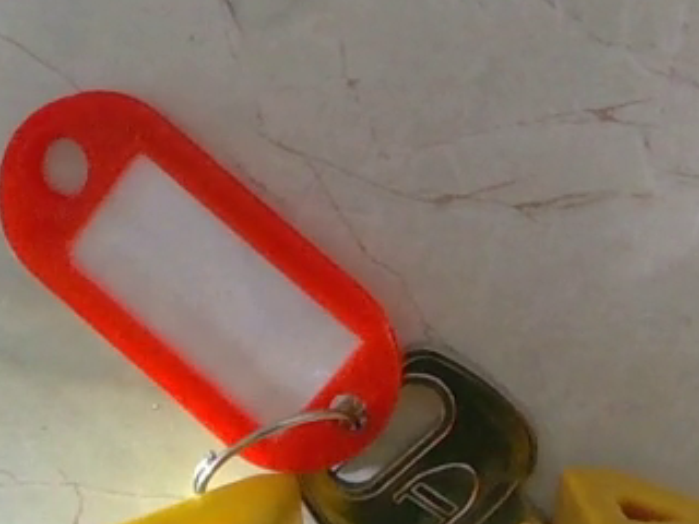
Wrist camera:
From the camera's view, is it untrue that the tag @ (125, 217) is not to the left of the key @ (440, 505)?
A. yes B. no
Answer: A
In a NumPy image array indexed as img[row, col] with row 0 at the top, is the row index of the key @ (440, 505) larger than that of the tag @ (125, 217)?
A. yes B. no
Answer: A
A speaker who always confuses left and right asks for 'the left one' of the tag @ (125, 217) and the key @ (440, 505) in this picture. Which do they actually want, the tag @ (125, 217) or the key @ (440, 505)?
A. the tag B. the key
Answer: B
